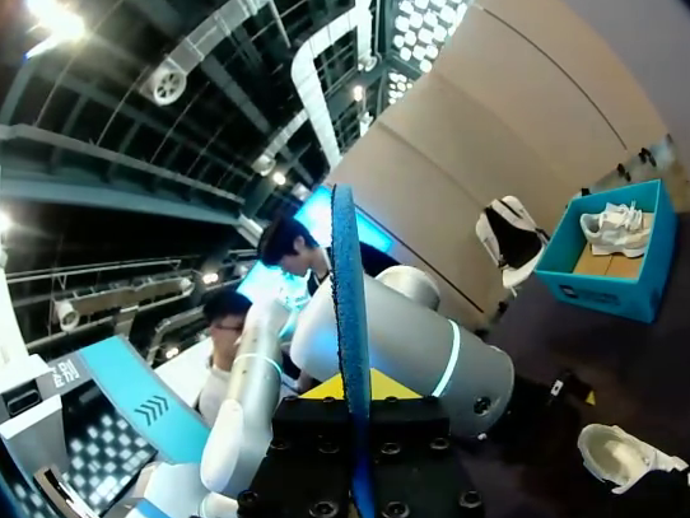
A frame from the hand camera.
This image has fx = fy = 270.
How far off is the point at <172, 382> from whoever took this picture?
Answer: Roughly 2.33 metres
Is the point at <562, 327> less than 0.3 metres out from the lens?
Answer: Nope
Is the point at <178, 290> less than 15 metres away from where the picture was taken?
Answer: Yep
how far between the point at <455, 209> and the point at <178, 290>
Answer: Roughly 7.85 metres
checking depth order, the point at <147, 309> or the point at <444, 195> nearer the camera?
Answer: The point at <444, 195>
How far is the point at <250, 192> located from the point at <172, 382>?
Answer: Roughly 6.02 metres
